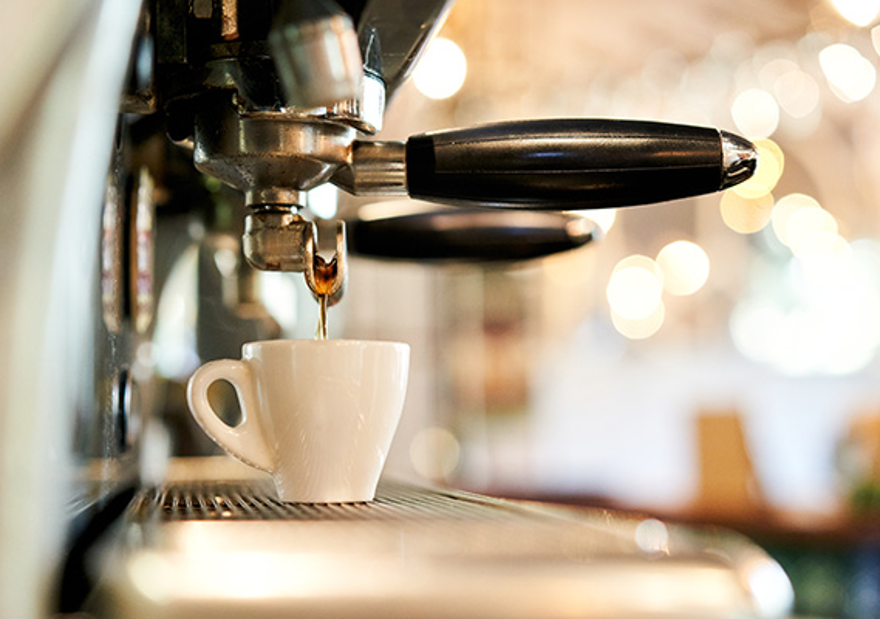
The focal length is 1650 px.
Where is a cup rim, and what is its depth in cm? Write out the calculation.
Position in the image: (322, 344)
Opposite edges: (242, 345), (407, 344)
Size in pixels = sqrt((407 - 242)^2 + (345 - 344)^2) = 165 px
Real size ≈ 6.2 cm
Distance = focal length * real size / size in pixels = 1650 * 6.2 / 165 = 62.0 cm
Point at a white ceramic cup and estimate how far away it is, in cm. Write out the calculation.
Position in the image: (310, 413)
Opposite edges: (189, 404), (398, 420)
Size in pixels = sqrt((398 - 189)^2 + (420 - 404)^2) = 210 px
Real size ≈ 7.9 cm
Distance = focal length * real size / size in pixels = 1650 * 7.9 / 210 = 62.1 cm
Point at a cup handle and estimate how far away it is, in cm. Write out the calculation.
Position in the image: (220, 430)
Opposite edges: (206, 364), (268, 472)
Size in pixels = sqrt((268 - 206)^2 + (472 - 364)^2) = 125 px
Real size ≈ 4.8 cm
Distance = focal length * real size / size in pixels = 1650 * 4.8 / 125 = 63.4 cm
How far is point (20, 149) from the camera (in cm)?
48.7
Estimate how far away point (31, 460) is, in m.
0.483
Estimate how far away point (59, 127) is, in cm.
49.3
